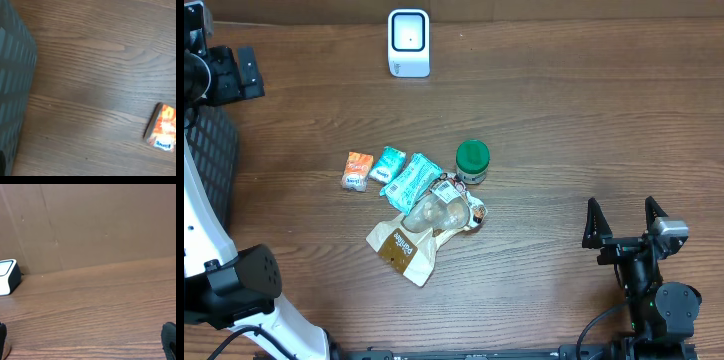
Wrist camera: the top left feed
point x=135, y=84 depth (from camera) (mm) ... 401
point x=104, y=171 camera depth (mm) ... 405
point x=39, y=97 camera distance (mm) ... 409
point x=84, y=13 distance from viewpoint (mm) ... 404
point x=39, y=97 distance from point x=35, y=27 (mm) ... 130
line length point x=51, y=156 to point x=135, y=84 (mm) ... 204
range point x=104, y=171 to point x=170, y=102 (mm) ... 178
